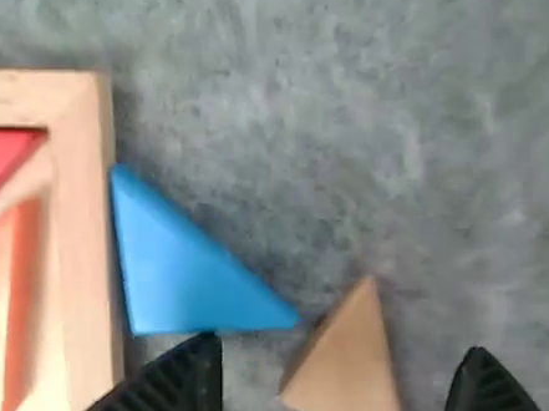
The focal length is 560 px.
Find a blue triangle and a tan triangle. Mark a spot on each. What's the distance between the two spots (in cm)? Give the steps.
Blue triangle: pixel (181, 279), depth ≈ 11.4 cm
Tan triangle: pixel (350, 384), depth ≈ 12.1 cm
Gap across the image ≈ 4.2 cm
Depth gap = 12.1 - 11.4 = 0.7 cm
Straight-line distance = √(gap across the image² + depth gap²) = √(4.2² + 0.7²) = 4.3 cm
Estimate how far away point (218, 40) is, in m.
0.11
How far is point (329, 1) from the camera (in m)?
0.11
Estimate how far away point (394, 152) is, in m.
0.12
